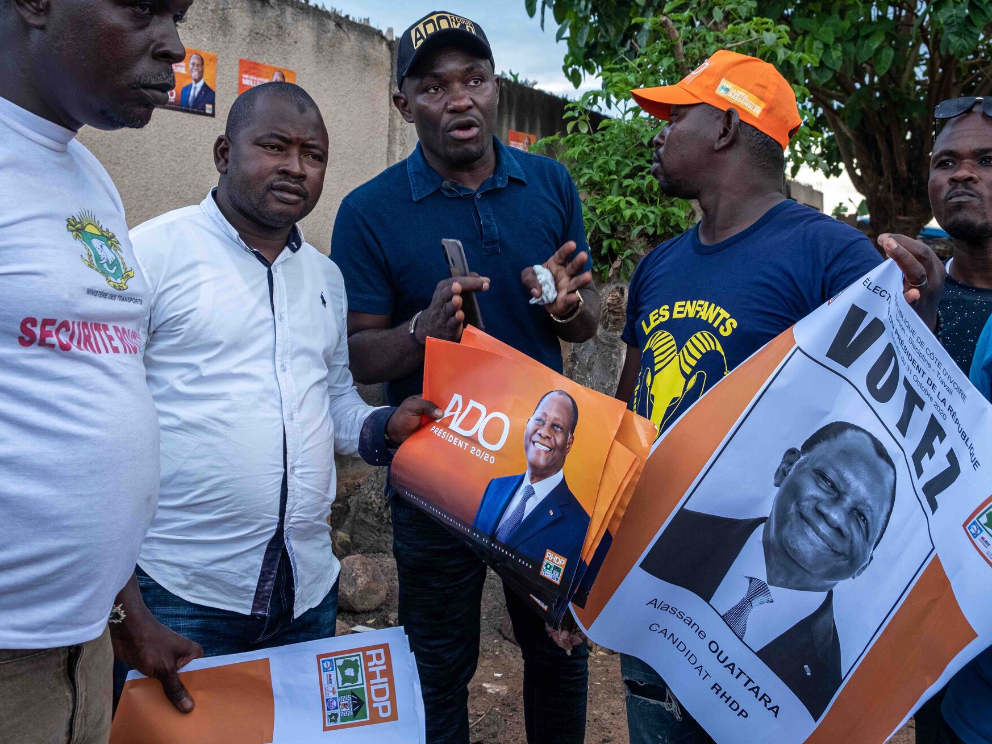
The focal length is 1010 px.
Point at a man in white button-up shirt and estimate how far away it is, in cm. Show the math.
Position in the image: (248, 402)
Edge pixels: (188, 709), (273, 83)
Size in pixels = √((273 - 188)² + (709 - 83)²) = 632 px
Physical size ≈ 95.9 cm
Distance from the camera = focal length × physical size / size in pixels = 1010 × 95.9 / 632 = 153.3 cm
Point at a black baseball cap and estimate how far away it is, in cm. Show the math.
Position in the image: (440, 37)
Edge pixels: (397, 49), (483, 30)
Size in pixels = √((483 - 397)² + (49 - 30)²) = 88 px
Physical size ≈ 15.5 cm
Distance from the camera = focal length × physical size / size in pixels = 1010 × 15.5 / 88 = 177.9 cm
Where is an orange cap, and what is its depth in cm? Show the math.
Position in the image: (732, 93)
Edge pixels: (634, 88), (795, 101)
Size in pixels = √((795 - 634)² + (101 - 88)²) = 162 px
Physical size ≈ 26.2 cm
Distance from the camera = focal length × physical size / size in pixels = 1010 × 26.2 / 162 = 163.3 cm
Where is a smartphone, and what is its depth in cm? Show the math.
Position in the image: (459, 272)
Edge pixels: (449, 239), (480, 330)
Size in pixels = √((480 - 449)² + (330 - 239)²) = 96 px
Physical size ≈ 14.4 cm
Distance from the camera = focal length × physical size / size in pixels = 1010 × 14.4 / 96 = 151.5 cm
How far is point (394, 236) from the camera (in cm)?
178.7
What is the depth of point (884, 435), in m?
1.171
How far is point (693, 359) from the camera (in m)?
1.486
